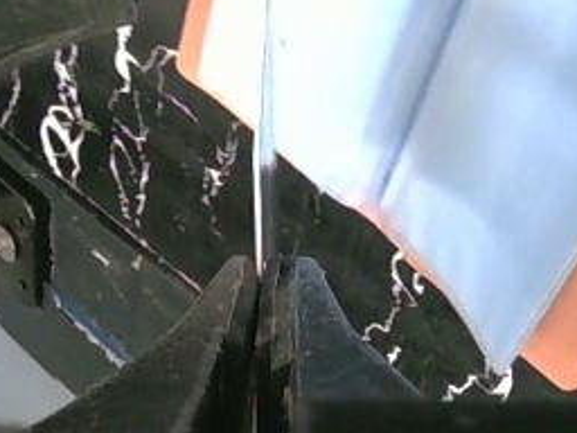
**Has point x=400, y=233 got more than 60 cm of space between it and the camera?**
no

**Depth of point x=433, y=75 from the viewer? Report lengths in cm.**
Looks like 21.7 cm.

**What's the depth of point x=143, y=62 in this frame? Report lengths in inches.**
Roughly 12.3 in from the viewpoint.

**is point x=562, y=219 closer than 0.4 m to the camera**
yes

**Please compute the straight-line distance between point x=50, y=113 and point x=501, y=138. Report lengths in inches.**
Approximately 8.8 in.

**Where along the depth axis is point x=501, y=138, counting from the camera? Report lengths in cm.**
20.9 cm or so.

